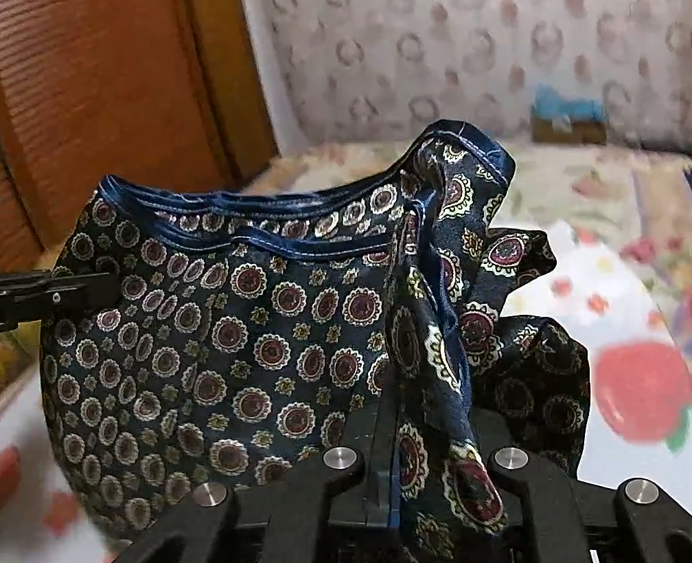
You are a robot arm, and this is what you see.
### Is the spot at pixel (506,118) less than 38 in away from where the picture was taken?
Nope.

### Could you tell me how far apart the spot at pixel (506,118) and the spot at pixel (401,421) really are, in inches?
Just about 77.9 in.

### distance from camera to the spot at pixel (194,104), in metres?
Maybe 1.228 m.

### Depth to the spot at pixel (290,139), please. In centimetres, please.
Close to 232.3 cm.

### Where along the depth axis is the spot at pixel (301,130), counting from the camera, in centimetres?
Maybe 228.6 cm.

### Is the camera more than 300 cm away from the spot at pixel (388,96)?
Nope.

